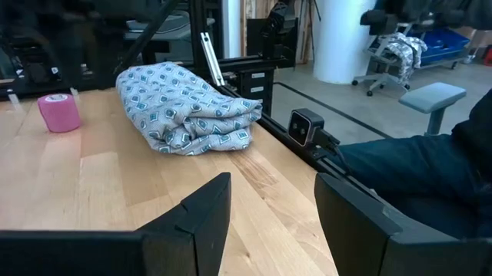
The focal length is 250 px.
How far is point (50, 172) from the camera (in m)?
0.323
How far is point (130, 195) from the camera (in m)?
0.290
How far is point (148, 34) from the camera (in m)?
0.586
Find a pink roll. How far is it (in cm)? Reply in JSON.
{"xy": [59, 112], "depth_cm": 39.1}
